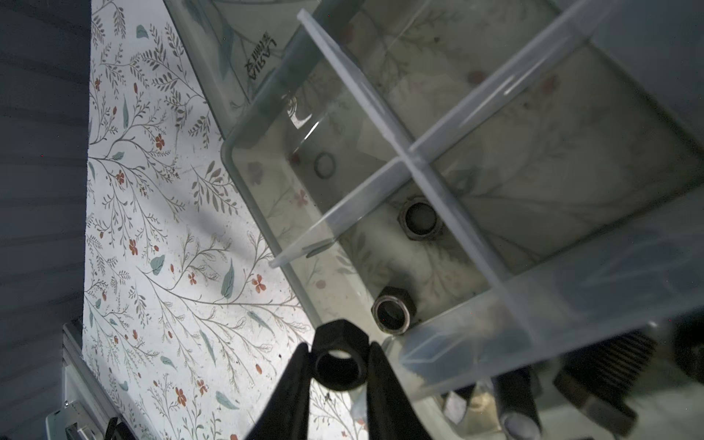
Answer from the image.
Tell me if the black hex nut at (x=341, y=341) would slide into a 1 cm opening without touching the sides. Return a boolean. false
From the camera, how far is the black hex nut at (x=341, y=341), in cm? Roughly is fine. 9
